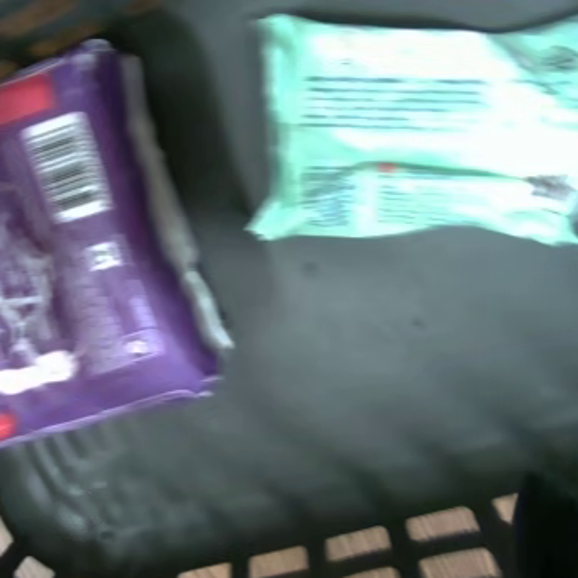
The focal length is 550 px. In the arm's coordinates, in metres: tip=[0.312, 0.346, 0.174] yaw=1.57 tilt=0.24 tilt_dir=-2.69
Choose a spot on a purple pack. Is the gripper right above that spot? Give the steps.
Purple pack: at (2, 270)
Spot straight below the gripper: (253, 303)
Gap right in the picture ≈ -0.084 m
Gap up in the picture ≈ 0.023 m
Picture right, in the arm's axes = (cos(yaw), sin(yaw)) = (cos(1.57), sin(1.57)) = (0.001, 1.000)
Picture up, in the arm's axes = (-sin(yaw), cos(yaw)) = (-1.000, 0.001)
Move = gap right × picture right + gap up × picture up = -0.084 × (0.001, 1.000) + 0.023 × (-1.000, 0.001) = (-0.023, -0.084) m
New position = tip + move = (0.312, 0.346) + (-0.023, -0.084) = (0.289, 0.262) m
Distance to move = √((-0.023)² + (-0.084)²) = 0.087 m
Lined up (within 0.02 m)? 0.087 ≥ 0.02, so no
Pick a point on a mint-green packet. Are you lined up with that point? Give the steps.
Mint-green packet: at (446, 126)
Spot straight below the gripper: (253, 303)
Gap right in the picture ≈ 0.067 m
Gap up in the picture ≈ 0.072 m
Picture right, in the arm's axes = (cos(yaw), sin(yaw)) = (cos(1.57), sin(1.57)) = (0.001, 1.000)
Picture up, in the arm's axes = (-sin(yaw), cos(yaw)) = (-1.000, 0.001)
Move = gap right × picture right + gap up × picture up = 0.067 × (0.001, 1.000) + 0.072 × (-1.000, 0.001) = (-0.072, 0.067) m
New position = tip + move = (0.312, 0.346) + (-0.072, 0.067) = (0.240, 0.413) m
Distance to move = √((-0.072)² + 0.067²) = 0.098 m
Lined up (within 0.02 m)? 0.098 ≥ 0.02, so no
